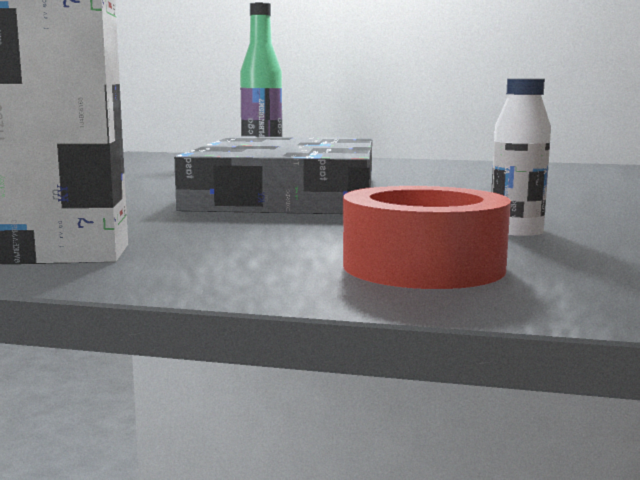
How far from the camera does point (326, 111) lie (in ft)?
4.003

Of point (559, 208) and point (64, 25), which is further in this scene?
point (559, 208)

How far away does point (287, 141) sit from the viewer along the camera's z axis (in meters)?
0.876

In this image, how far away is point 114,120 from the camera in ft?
1.670

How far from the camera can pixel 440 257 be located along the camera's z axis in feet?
1.447

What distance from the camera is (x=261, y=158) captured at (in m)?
0.690

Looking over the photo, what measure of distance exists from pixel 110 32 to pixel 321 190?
259mm

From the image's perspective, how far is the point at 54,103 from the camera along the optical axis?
48.0cm

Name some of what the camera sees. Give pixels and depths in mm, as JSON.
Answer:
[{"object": "bottle", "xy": [523, 155], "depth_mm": 589}, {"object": "box", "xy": [272, 174], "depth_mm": 692}]

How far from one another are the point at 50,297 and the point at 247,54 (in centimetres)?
67.2

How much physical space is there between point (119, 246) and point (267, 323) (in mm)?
176

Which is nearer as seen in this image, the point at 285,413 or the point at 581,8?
the point at 581,8

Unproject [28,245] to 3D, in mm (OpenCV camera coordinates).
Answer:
(-199, 4, 498)

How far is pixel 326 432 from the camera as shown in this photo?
134.3 centimetres

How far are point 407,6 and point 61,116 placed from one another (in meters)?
0.798

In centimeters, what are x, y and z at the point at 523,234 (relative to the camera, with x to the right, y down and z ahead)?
(16.8, -0.5, 60.3)

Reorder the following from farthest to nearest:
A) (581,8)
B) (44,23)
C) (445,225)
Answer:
(581,8) → (44,23) → (445,225)

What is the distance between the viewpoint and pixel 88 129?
48.6 cm
